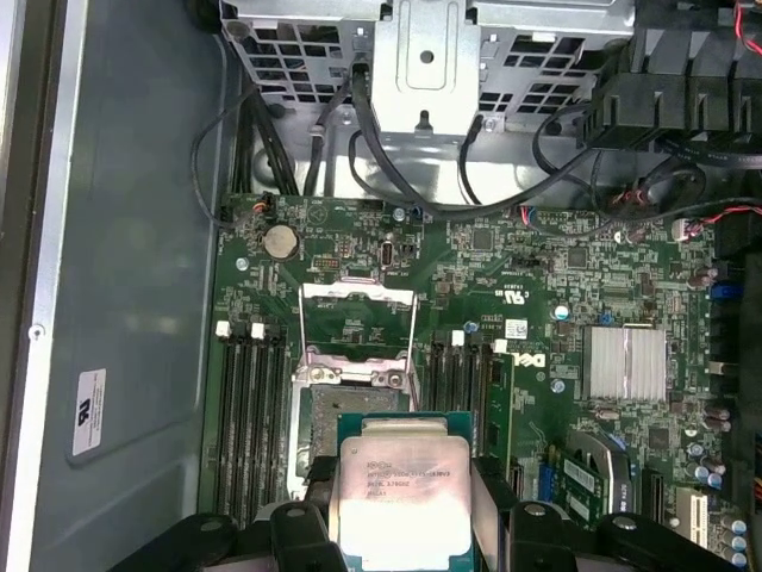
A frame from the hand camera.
Viewed upside down, would the silver heatsink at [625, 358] look lower in the photo than the perforated metal drive cage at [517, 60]?
no
Which way should the perforated metal drive cage slide to reach the nearer side edge of the photo, right or left?
right
Stitching this image onto the left end of a panorama, would the silver heatsink sit nearer the stitch line than the far edge?
yes
